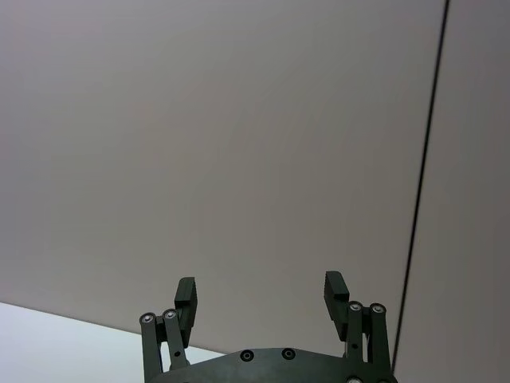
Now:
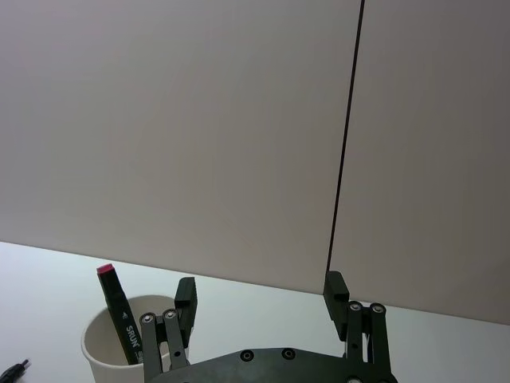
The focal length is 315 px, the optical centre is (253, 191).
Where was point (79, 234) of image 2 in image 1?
[92, 300]
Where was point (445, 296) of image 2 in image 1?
out of view
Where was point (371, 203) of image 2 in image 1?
[455, 278]
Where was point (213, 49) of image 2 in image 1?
[257, 92]
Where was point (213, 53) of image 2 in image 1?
[256, 97]
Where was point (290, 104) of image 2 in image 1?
[350, 155]
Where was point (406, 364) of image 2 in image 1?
out of view
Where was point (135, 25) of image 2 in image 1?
[167, 66]
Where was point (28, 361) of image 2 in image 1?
out of view
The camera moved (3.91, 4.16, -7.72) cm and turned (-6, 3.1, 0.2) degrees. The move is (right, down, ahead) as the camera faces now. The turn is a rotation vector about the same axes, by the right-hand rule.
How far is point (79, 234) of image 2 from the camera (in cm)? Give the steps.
Match in image 1: (92, 300)
Lens distortion: small
Corrected for the turn = (92, 300) rotated by (6, -3.1, -0.2) degrees = (76, 267)
Disparity in y = 267 - 234 = 33 px
Pixels from centre = 267 - 191 = 76 px
Depth = (focal length × move down - pixels from centre × move ahead) / disparity = (315 × 4.16 - 76 × (-7.72)) / 33 = (1310.4 - (-586.72)) / 33 = 1897.12 / 33 = 57.5 cm
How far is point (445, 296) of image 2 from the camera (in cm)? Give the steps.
Match in image 1: out of view, so can't triangulate
Depth by eye ≈ 46.6 cm
